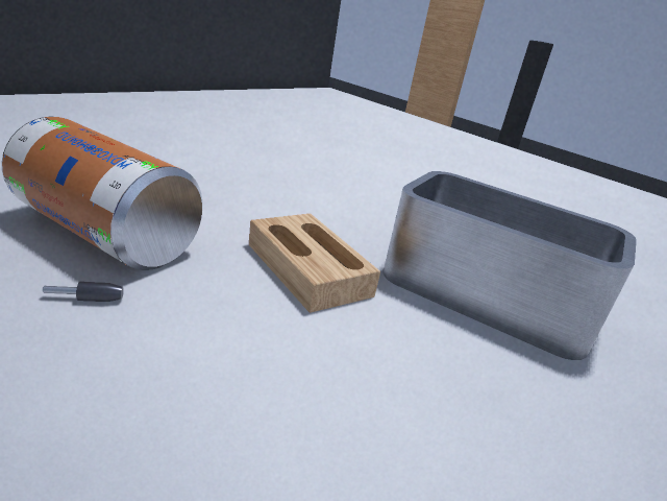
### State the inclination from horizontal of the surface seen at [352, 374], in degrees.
0°

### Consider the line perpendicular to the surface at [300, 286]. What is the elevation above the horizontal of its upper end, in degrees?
0°

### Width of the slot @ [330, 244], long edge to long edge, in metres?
0.015 m

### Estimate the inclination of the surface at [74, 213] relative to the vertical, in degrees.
0°

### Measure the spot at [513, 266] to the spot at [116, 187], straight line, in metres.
0.231 m

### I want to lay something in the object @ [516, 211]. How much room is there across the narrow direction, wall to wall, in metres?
0.064 m

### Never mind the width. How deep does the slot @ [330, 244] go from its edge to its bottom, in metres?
0.012 m

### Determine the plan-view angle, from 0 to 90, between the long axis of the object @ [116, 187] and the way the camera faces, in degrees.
61°

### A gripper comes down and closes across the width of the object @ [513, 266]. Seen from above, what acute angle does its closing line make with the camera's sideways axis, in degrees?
63°

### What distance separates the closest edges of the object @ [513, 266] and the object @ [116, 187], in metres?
0.127 m

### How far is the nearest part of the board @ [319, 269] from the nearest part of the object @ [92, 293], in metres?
0.093 m

